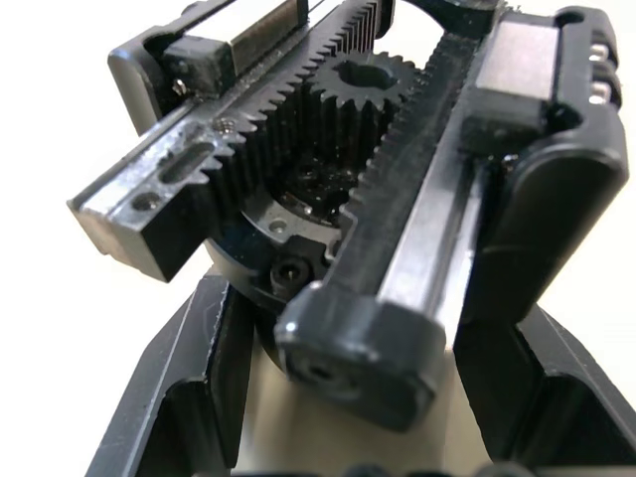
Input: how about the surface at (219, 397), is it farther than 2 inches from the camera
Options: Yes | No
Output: Yes
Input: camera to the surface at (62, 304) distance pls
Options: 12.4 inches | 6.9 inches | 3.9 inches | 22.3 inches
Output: 3.9 inches
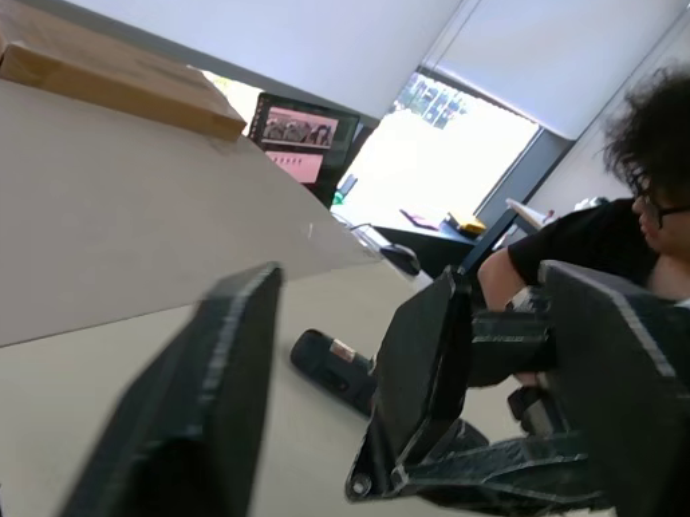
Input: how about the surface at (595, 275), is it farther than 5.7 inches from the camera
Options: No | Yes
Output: No
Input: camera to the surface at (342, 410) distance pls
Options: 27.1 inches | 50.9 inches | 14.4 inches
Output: 14.4 inches
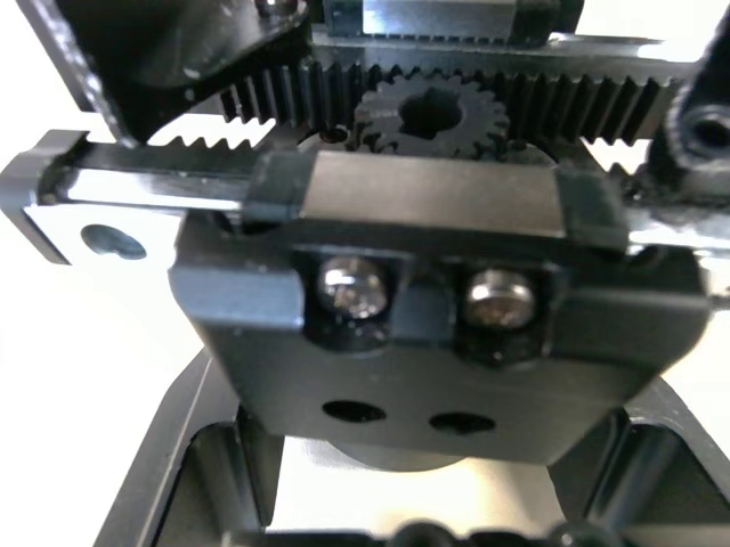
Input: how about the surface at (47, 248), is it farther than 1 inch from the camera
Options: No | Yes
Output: Yes
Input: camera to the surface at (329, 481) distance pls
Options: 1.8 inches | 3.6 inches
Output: 3.6 inches
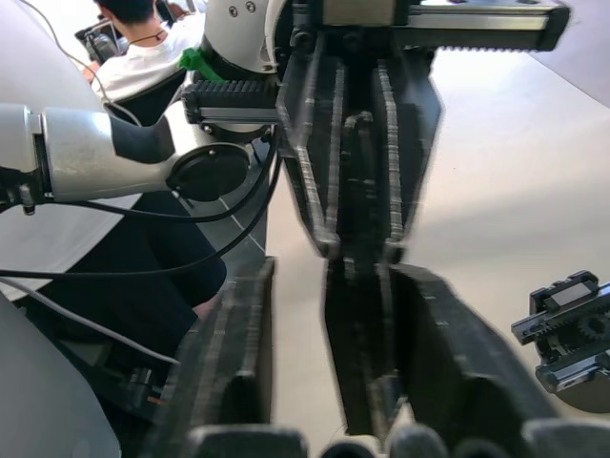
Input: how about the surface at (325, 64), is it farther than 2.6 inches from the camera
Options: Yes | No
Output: Yes
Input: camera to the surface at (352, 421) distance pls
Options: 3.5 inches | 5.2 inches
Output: 3.5 inches
